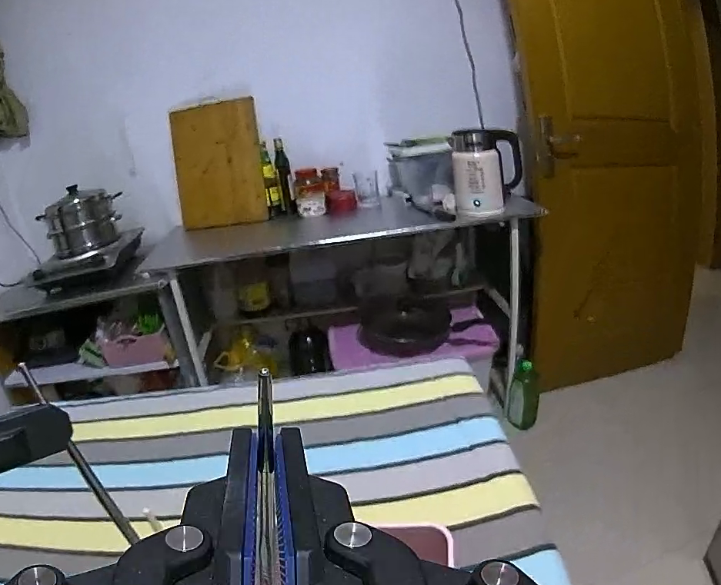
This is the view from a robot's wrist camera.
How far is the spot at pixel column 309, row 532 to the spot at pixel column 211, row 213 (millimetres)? That's roughly 1641 millimetres.
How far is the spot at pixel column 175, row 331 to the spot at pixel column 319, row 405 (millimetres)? That's roughly 861 millimetres.
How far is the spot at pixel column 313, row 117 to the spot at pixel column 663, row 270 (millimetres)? That's roughly 1453 millimetres.
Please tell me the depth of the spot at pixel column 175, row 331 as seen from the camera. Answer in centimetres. That's 132.0 centimetres.
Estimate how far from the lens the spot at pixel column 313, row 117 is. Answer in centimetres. It's roughly 158.8 centimetres from the lens.
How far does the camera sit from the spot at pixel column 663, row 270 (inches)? The depth is 63.0 inches.
